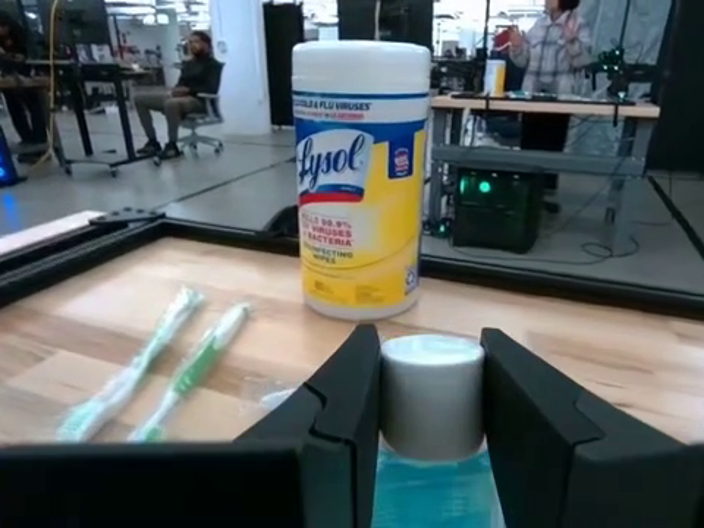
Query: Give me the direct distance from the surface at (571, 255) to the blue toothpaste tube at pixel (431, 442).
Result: 3.00 m
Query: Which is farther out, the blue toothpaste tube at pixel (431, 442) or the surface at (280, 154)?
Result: The surface at (280, 154)
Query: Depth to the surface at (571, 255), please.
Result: 2.79 m
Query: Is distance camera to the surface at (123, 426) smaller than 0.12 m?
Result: No
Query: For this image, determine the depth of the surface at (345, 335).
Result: 0.38 m
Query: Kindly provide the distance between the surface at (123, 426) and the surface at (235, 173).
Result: 4.53 m
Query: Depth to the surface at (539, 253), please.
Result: 2.85 m
